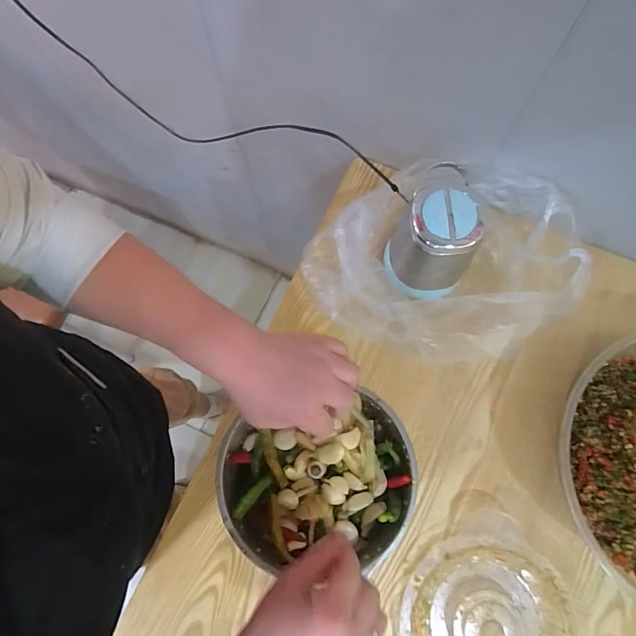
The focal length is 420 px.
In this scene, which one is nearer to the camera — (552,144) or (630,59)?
(630,59)

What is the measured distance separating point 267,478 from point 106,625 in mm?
189

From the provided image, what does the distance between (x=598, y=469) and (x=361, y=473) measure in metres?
0.25

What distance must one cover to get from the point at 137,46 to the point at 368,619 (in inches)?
31.23

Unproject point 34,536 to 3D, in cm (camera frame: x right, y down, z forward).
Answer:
(-14.4, 11.1, 21.5)

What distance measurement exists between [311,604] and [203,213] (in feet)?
3.53

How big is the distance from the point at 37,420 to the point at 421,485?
431 millimetres

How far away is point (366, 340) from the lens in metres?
0.56

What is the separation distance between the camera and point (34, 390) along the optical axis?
0.23m

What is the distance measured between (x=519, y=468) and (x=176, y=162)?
91.3cm

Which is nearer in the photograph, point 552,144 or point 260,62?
point 552,144

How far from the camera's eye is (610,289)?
0.58m

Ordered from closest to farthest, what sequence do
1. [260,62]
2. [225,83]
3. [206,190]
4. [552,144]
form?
[552,144] < [260,62] < [225,83] < [206,190]

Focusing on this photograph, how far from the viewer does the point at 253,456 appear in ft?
1.46

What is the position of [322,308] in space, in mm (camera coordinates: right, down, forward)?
(6, -13, 568)

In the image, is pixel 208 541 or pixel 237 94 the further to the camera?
pixel 237 94

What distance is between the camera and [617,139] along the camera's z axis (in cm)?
46.6

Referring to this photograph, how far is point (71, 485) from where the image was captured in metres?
0.25

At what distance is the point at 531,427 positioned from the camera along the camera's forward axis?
0.53 metres

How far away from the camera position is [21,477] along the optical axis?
21.5 centimetres

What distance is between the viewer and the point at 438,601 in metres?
0.49

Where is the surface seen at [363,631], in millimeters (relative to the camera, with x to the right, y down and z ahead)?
(33, 227, 308)

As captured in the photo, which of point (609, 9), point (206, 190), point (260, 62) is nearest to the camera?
point (609, 9)
